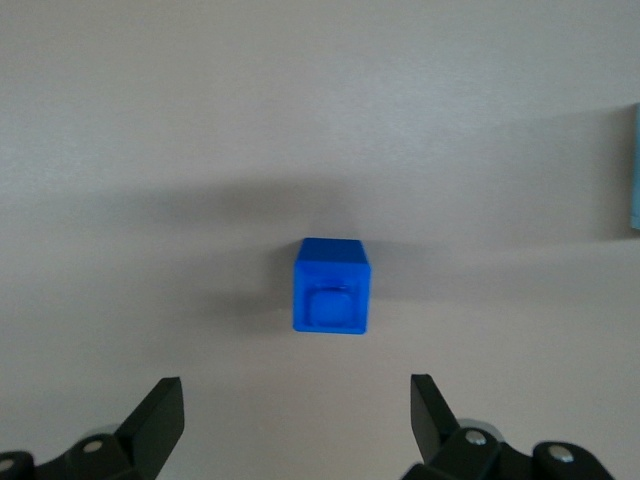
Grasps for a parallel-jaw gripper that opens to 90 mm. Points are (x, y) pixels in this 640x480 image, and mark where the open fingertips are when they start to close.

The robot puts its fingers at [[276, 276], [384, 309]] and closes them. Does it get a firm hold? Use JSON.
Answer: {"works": true}

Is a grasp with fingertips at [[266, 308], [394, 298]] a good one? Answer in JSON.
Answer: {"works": true}

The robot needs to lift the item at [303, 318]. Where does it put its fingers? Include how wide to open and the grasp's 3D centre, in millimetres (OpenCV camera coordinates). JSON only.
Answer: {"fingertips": [[280, 283], [382, 289]], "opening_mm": 66, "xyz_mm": [5, 30, 253]}

